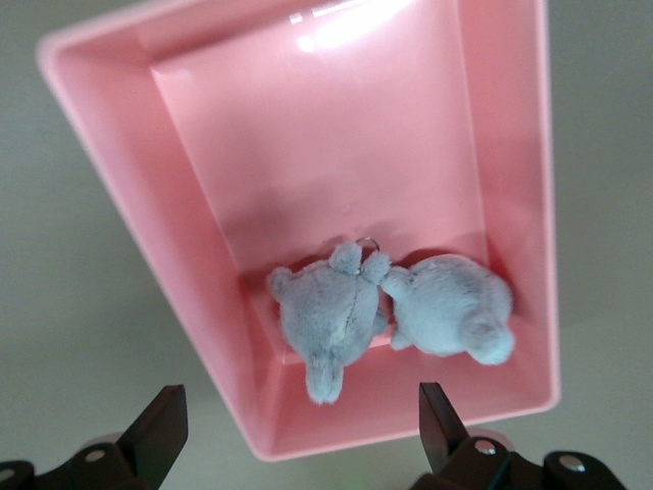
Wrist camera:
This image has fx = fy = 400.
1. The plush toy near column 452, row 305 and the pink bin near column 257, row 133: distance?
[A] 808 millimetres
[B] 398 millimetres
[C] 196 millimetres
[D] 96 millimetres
[C]
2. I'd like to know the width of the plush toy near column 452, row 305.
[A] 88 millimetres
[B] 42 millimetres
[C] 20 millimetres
[A]
